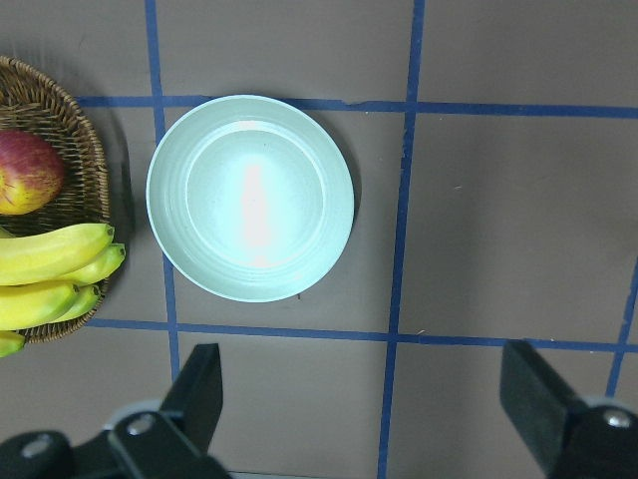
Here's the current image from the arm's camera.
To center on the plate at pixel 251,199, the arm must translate left.
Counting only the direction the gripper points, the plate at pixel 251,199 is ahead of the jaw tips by 12 in.
